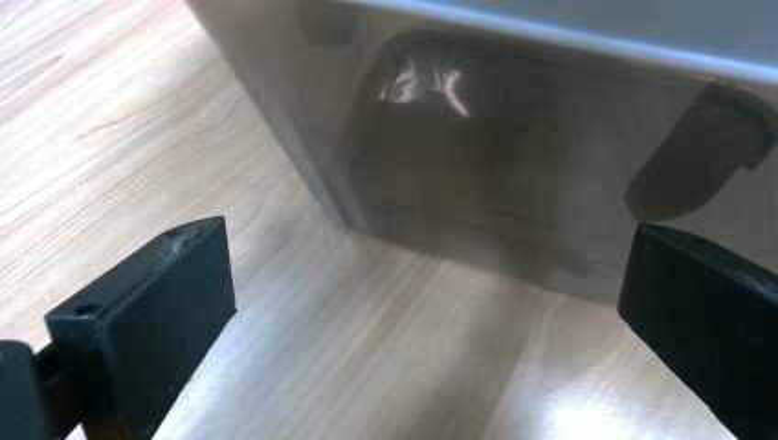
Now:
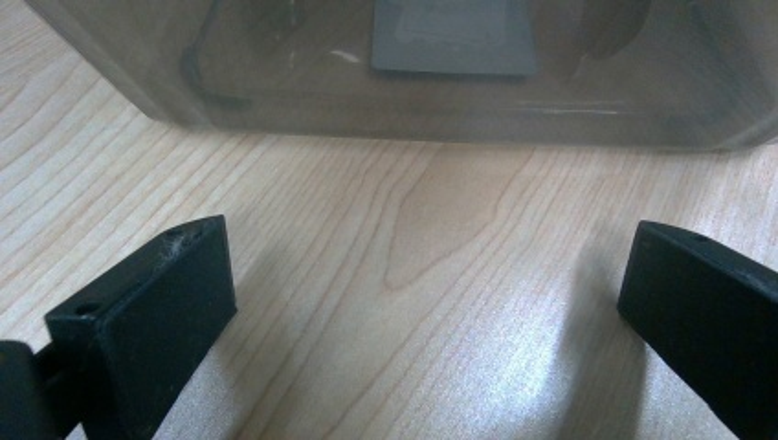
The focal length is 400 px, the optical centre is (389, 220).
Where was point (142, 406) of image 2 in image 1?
on the gripper
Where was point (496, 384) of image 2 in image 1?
out of view
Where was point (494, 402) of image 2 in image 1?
out of view
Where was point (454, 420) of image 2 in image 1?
out of view
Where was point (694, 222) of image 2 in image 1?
out of view
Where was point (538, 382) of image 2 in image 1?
out of view
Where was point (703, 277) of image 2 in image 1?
on the gripper
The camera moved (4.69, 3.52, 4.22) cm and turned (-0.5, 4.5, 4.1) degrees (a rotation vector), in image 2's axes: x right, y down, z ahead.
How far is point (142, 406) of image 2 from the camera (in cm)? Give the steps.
Match in image 1: it moves with the camera, so can't triangulate
Depth ≈ 6.0 cm
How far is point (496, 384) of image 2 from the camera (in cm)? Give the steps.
Match in image 1: out of view, so can't triangulate
Depth ≈ 8.8 cm
